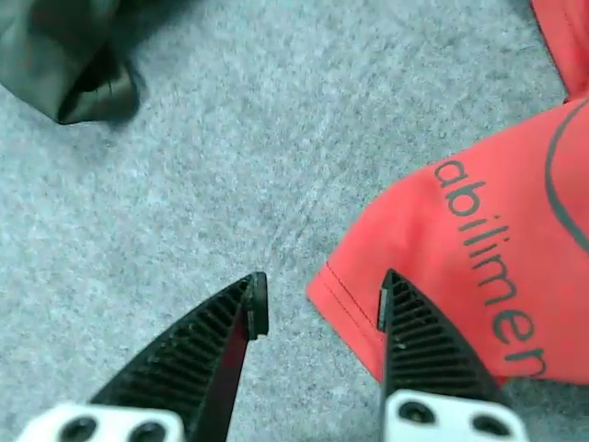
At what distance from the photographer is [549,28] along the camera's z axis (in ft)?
0.660

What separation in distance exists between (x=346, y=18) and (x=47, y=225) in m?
0.186

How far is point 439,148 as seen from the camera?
0.671 feet

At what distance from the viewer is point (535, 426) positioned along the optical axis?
7.68 inches

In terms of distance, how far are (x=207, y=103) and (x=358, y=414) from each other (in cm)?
17.0

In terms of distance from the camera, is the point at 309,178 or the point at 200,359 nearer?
the point at 200,359

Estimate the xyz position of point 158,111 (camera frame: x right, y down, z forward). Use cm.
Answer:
(-6.4, -5.3, 21.6)

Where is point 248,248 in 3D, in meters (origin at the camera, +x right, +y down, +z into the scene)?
(-0.018, 0.016, 0.210)

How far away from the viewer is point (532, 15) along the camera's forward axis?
0.669ft

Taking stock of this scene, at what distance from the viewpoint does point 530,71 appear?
0.203 m

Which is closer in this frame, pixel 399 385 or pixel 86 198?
pixel 399 385

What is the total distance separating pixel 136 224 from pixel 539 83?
0.692 ft

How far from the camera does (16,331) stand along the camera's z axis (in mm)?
220

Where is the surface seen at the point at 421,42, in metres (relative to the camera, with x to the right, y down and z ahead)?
(0.068, -0.085, 0.207)

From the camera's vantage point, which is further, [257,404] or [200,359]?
[257,404]

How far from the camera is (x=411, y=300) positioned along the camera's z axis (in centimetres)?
11.2

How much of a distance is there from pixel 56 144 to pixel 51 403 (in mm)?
135

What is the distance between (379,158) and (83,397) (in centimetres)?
19.3

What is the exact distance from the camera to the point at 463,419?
0.072m

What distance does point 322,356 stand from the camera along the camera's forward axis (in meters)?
0.205

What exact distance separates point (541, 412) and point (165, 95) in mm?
238
